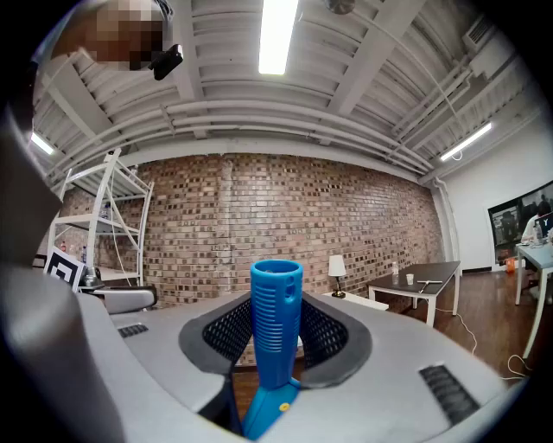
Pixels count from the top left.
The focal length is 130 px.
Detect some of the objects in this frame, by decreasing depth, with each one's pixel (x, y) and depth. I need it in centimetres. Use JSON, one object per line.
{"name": "white table lamp", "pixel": [336, 267], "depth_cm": 103.7}
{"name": "white side table", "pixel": [351, 298], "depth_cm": 94.5}

